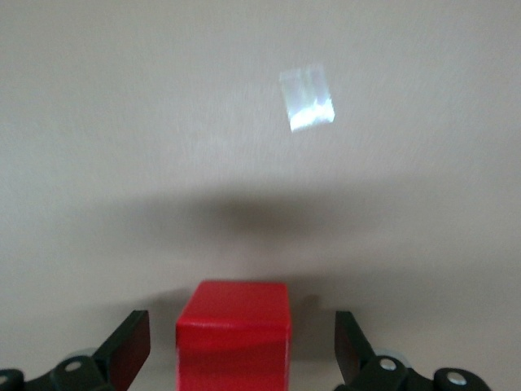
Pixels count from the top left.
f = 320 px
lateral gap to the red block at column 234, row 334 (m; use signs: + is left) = 0.002
